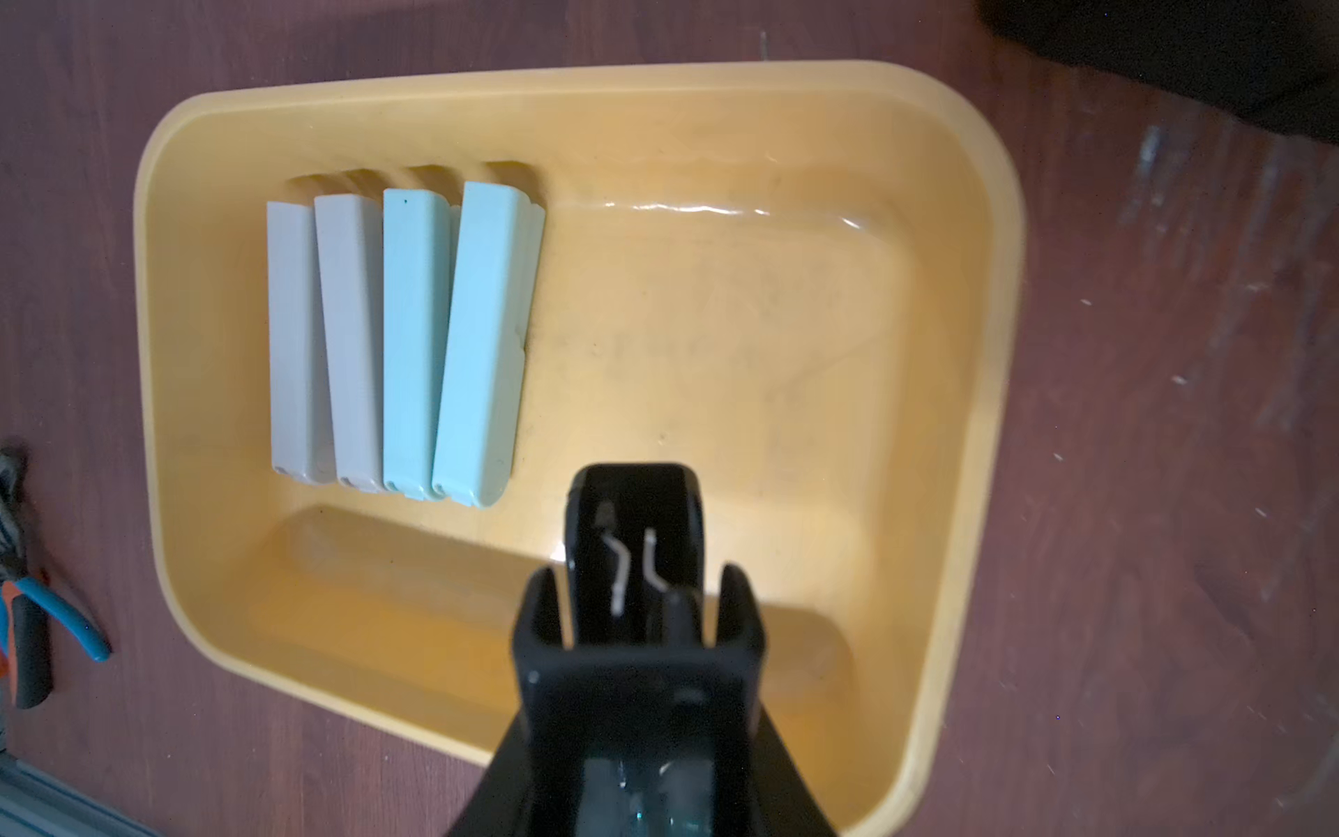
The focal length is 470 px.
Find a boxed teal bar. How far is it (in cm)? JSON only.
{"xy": [499, 216], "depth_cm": 20.2}
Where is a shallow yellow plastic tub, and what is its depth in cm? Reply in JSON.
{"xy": [778, 283], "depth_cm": 20.8}
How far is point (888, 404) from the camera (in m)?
0.20
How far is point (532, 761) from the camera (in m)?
0.07
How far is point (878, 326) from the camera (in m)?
0.20
